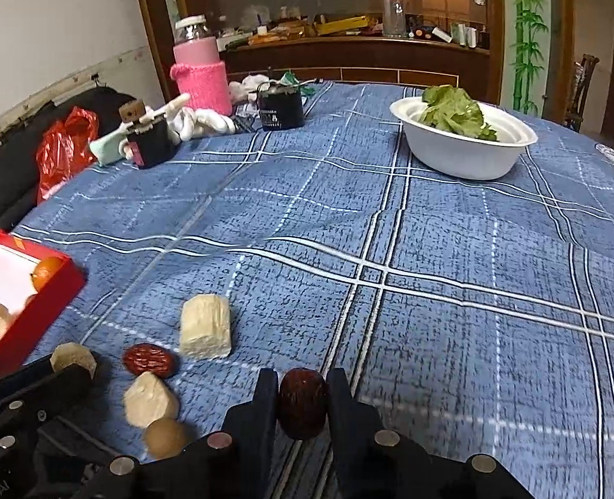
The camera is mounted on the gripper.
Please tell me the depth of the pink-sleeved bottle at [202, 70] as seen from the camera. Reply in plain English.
Measured from the camera, the pink-sleeved bottle at [202, 70] is 41.7 cm away.

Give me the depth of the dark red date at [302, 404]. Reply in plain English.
The camera is separated from the dark red date at [302, 404] by 10.3 cm.

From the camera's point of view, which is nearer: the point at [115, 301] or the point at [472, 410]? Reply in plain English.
Looking at the point at [115, 301] and the point at [472, 410], the camera sits closer to the point at [472, 410].

